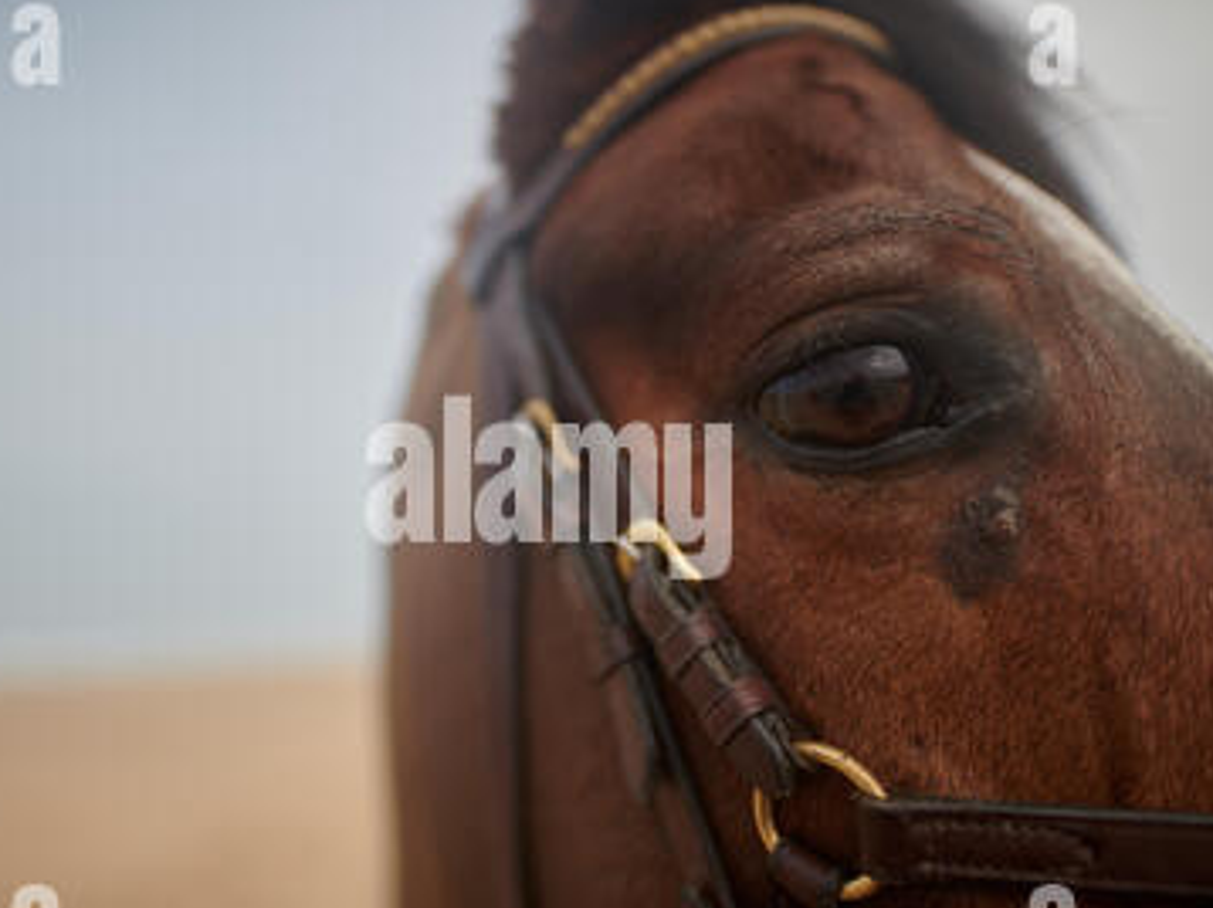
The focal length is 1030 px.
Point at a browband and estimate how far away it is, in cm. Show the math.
Pixel: (631, 106)
Edges: (465, 255), (818, 8)
Size in pixels = √((818 − 465)² + (255 − 8)²) = 431 px
True size ≈ 13.0 cm
Depth = focal length × true size / size in pixels = 1030 × 13.0 / 431 = 31.1 cm
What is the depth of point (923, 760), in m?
0.228
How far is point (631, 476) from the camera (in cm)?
27.3
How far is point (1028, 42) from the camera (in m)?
0.309
